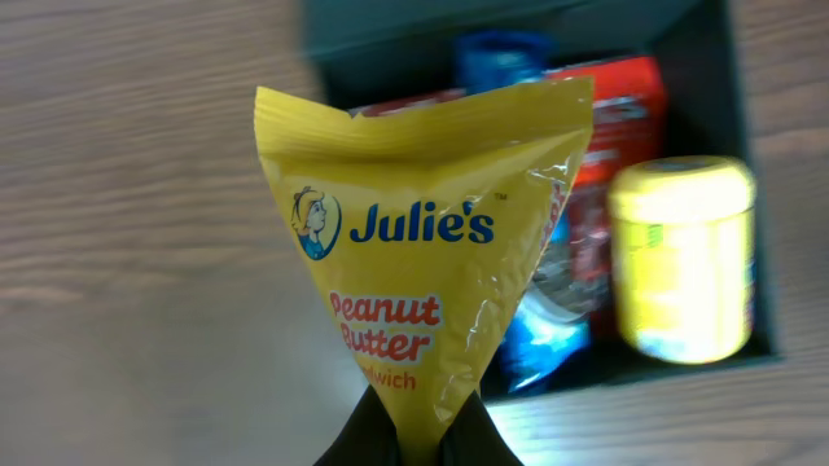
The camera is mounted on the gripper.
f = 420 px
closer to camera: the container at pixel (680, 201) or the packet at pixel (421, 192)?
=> The packet
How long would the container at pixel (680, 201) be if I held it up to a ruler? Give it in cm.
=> About 9.6 cm
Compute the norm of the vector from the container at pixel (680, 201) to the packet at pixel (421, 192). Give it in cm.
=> About 15.3 cm
